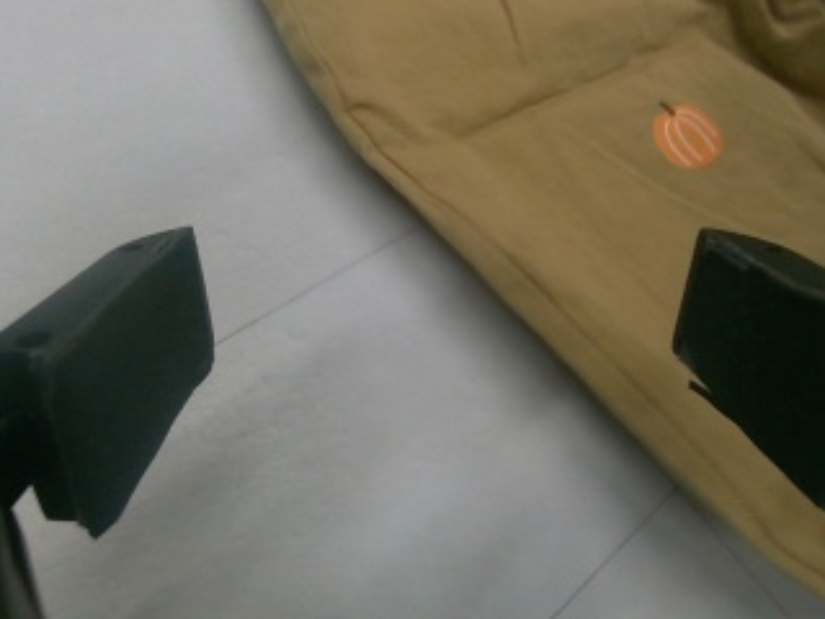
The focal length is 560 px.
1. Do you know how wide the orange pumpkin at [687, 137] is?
2.4 cm.
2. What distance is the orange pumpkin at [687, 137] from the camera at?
18.4 cm.
